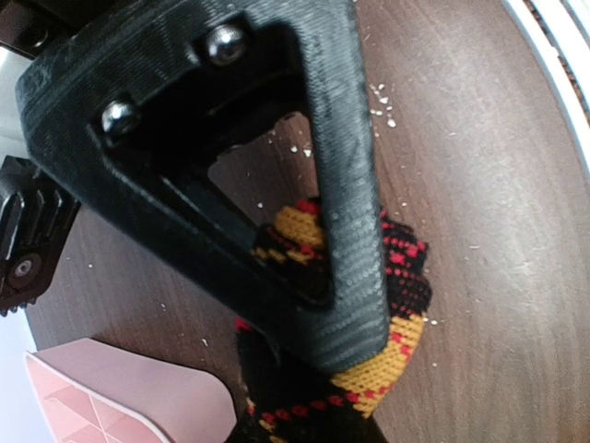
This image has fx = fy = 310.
How far must you still advance to be level with the pink tray near 101,392?
=> About 3.9 cm along the axis.
left/right + up/down from the gripper axis to the pink tray near 101,392
=> Shift it 14.1 cm left and 8.3 cm down.
